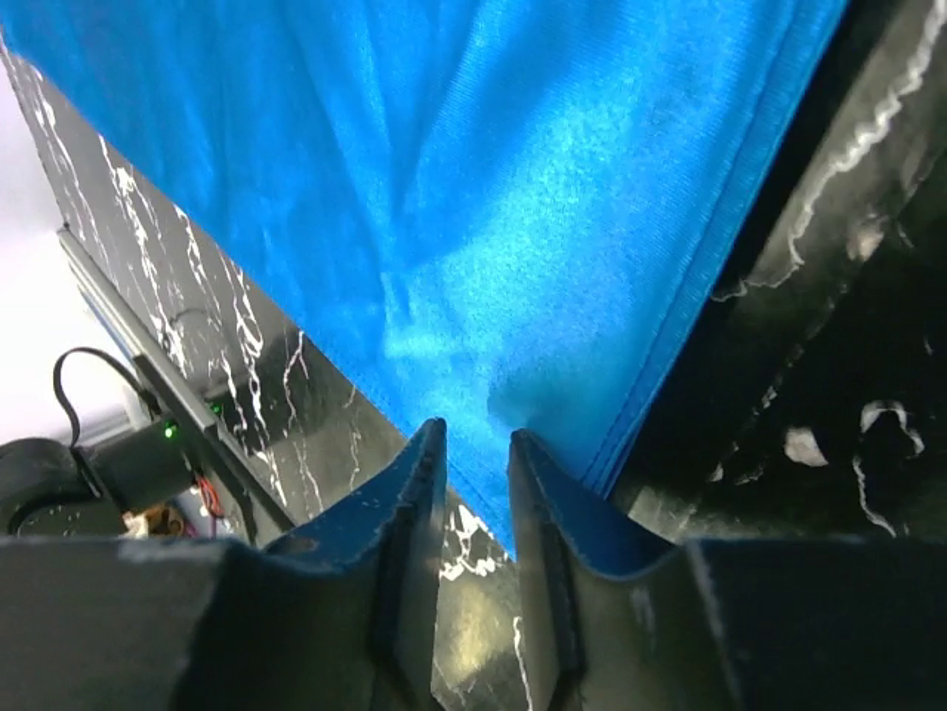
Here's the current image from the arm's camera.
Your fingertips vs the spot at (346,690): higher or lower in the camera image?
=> In the camera image, the fingertips appear higher than the spot at (346,690).
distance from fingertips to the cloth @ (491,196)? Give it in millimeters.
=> I'd put it at 61 mm.
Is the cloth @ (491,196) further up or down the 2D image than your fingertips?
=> In the 2D image, the cloth @ (491,196) appears further up.
